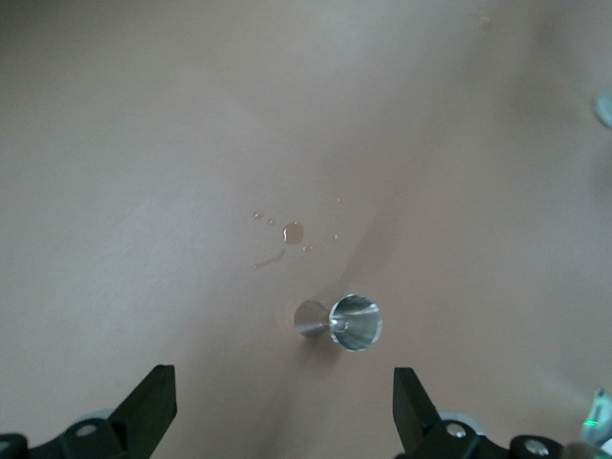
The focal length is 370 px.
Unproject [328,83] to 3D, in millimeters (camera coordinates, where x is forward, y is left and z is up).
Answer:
(487, -25, 197)

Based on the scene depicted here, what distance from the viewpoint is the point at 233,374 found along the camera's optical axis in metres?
0.376

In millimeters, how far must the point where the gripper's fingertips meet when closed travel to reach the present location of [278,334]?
241

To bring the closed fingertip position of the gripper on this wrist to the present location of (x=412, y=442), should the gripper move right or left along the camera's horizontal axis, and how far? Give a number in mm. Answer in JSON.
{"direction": "right", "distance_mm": 43}

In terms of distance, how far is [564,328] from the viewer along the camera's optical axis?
1.785 feet

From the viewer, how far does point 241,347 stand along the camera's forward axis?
15.10 inches

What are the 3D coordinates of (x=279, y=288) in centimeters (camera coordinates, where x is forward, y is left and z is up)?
(41.0, 3.3, -6.0)

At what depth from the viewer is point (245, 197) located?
418 millimetres

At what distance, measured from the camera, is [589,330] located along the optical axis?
56.1 centimetres

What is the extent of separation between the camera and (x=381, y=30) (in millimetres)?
537

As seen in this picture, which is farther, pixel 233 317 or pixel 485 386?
pixel 485 386

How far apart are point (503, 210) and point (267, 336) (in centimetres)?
39.5

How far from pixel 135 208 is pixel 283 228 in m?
0.157

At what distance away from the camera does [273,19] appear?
478mm

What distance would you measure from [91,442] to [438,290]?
0.446 metres

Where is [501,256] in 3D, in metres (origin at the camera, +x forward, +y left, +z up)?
(0.530, -0.276, -0.033)

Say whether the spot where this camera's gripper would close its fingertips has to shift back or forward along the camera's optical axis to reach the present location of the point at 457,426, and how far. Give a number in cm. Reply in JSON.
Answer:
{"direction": "back", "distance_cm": 6.1}

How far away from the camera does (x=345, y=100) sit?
1.611 feet

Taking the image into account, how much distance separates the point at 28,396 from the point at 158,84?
0.327 metres

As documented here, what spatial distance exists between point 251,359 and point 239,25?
39.8 centimetres

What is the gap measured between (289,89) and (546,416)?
0.554m

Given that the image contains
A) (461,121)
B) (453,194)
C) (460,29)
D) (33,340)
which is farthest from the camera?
(460,29)

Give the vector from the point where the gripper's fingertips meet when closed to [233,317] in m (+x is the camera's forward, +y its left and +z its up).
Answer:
(0.223, 0.069, -0.026)

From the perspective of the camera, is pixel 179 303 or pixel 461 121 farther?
pixel 461 121

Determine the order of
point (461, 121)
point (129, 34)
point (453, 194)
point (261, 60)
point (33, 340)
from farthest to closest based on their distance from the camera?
point (461, 121)
point (453, 194)
point (261, 60)
point (129, 34)
point (33, 340)

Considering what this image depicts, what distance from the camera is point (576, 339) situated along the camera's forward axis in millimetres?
547

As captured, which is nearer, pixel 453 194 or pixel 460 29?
pixel 453 194
